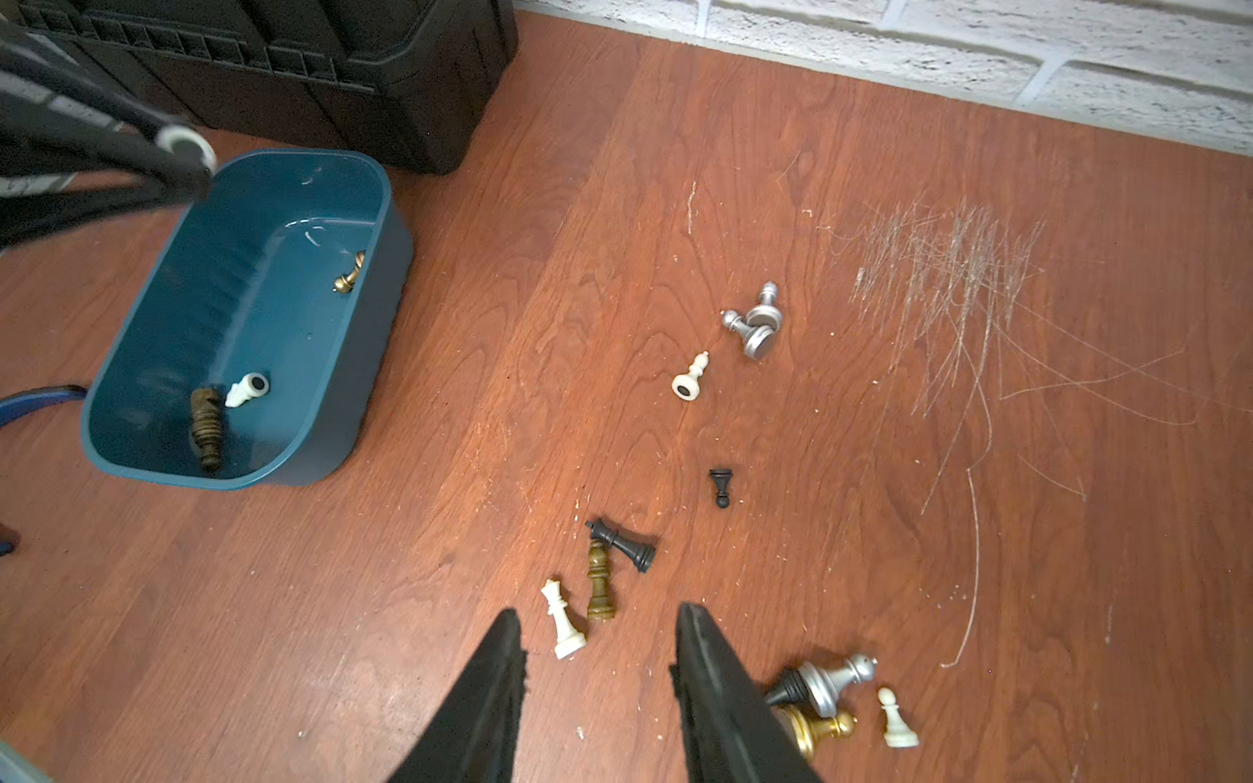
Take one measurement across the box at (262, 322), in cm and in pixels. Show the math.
Physical size ~ 17.5 cm
Opposite edges: (144, 285), (382, 361)
Apparent size = sqrt((382 - 144)**2 + (361 - 285)**2) = 250 px
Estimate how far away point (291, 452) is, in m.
0.260
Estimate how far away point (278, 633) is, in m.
0.287
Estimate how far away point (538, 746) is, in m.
0.256
